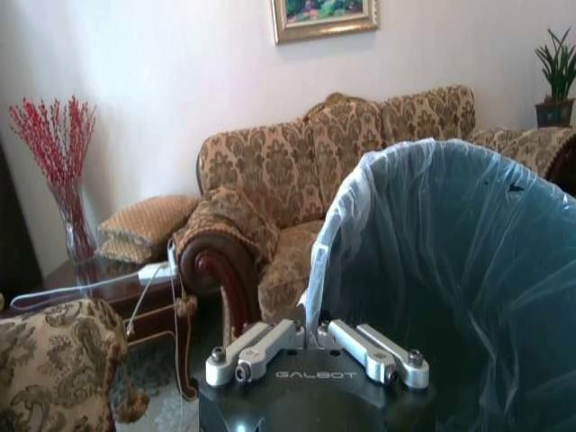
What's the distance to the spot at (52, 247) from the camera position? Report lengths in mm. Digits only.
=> 1995
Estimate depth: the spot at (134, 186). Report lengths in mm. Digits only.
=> 2044
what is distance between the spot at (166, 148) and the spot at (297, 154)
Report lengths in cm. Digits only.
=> 92.6
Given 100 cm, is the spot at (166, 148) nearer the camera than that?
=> no
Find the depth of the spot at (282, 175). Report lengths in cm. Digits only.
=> 192.3
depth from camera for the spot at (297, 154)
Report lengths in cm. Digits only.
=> 195.8
